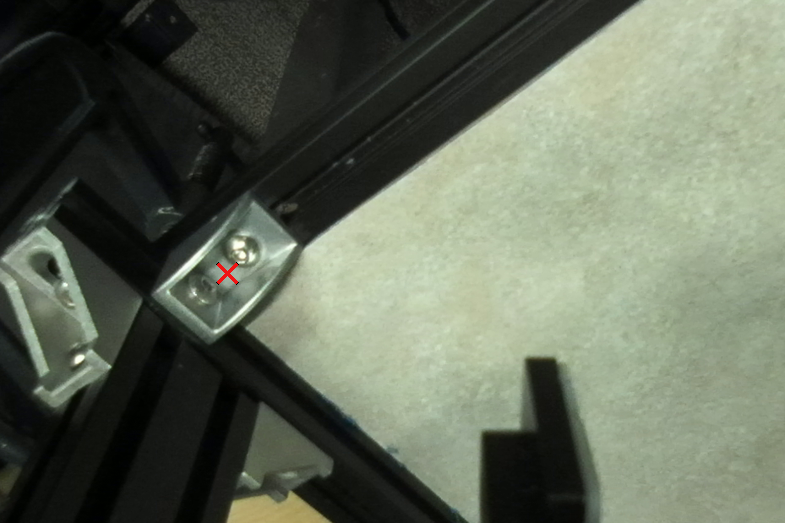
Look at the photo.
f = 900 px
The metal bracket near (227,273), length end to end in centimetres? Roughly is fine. 4 centimetres.
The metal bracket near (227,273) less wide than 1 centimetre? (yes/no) No.
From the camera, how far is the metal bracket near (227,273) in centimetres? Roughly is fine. About 23 centimetres from the camera.
